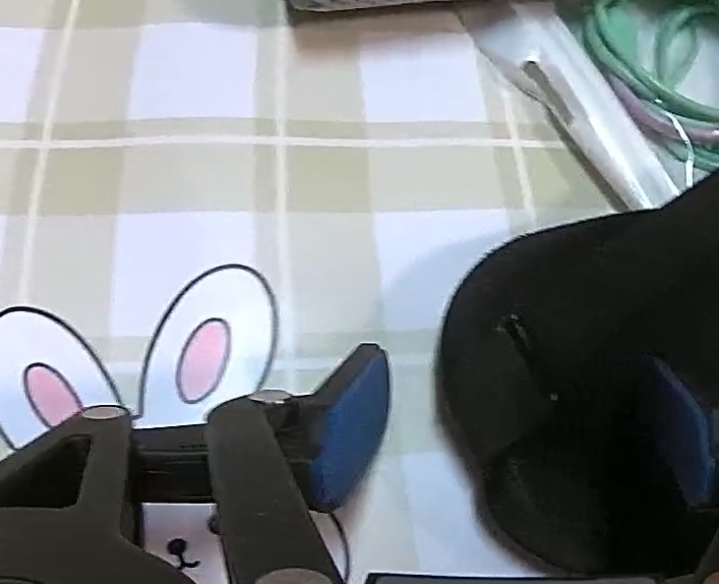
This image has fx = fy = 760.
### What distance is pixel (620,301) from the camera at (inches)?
Around 7 in.

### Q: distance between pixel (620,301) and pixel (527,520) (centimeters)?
Around 6 cm.

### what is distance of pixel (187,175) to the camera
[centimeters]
Around 19 cm.

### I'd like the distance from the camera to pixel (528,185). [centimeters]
Around 20 cm.

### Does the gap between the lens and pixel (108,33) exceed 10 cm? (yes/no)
Yes.

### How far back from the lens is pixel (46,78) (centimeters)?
Around 20 cm.

